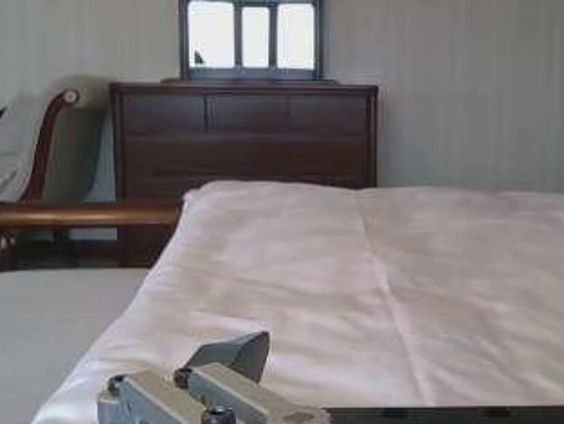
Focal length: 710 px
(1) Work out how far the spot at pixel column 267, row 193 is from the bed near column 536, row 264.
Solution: Around 70.7cm.
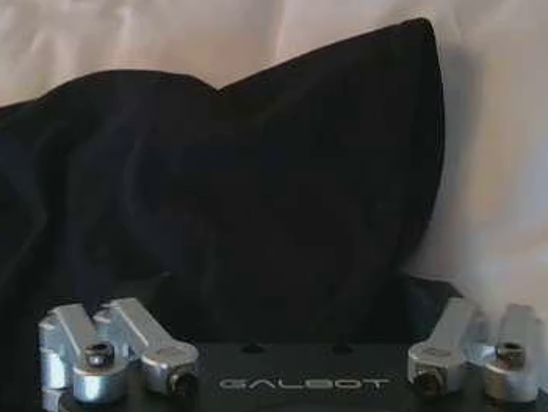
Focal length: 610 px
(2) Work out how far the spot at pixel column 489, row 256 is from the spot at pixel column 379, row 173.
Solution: Around 4.6cm.
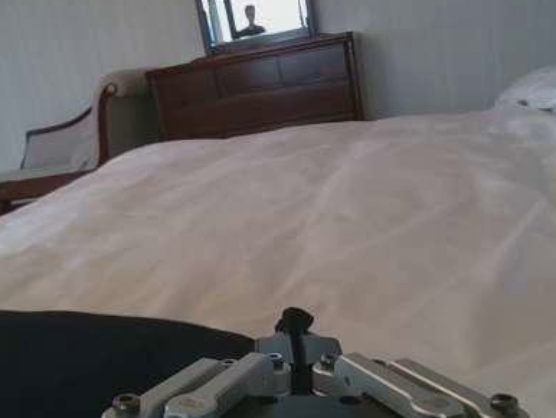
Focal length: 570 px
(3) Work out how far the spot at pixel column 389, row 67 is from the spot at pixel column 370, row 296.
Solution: Around 305.6cm.
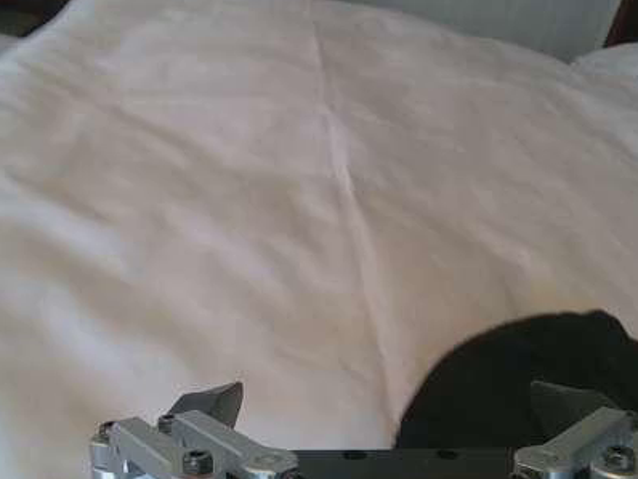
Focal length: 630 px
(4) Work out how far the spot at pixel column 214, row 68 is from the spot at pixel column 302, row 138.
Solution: Around 17.8cm.
